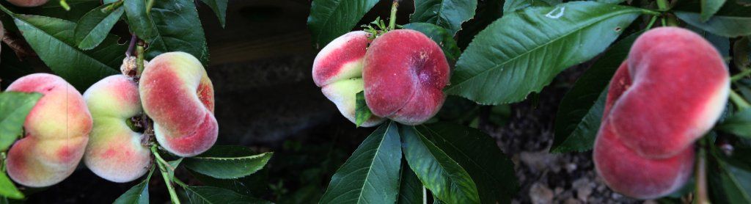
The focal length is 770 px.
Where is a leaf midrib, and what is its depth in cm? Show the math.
Position in the image: (540, 46)
Edges: (446, 89), (638, 9)
Apparent span = √((638 − 446)² + (89 − 9)²) = 208 px
Actual span ≈ 12.3 cm
Depth = focal length × actual span / apparent span = 770 × 12.3 / 208 = 45.5 cm
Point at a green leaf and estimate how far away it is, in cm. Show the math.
Position in the image: (588, 100)
Edges: (559, 152), (634, 33)
Apparent span = √((634 − 559)² + (152 − 33)²) = 141 px
Actual span ≈ 8.3 cm
Depth = focal length × actual span / apparent span = 770 × 8.3 / 141 = 45.3 cm
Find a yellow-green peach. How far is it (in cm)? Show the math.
Position in the image: (49, 133)
Edges: (38, 186), (59, 78)
Apparent span = √((59 − 38)² + (186 − 78)²) = 110 px
Actual span ≈ 6.2 cm
Depth = focal length × actual span / apparent span = 770 × 6.2 / 110 = 43.4 cm
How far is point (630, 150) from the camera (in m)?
0.366
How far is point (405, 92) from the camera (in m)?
0.455
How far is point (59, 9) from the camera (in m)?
0.550
